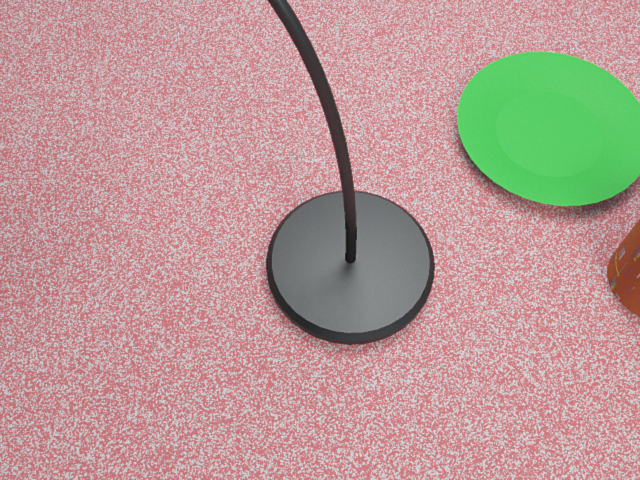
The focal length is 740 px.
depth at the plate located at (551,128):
0.686 metres.
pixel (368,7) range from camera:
0.764 metres.
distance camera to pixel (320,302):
0.586 metres.
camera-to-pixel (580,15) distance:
0.759 metres.
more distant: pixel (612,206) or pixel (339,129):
Pixel (612,206).
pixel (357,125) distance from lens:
0.692 metres.
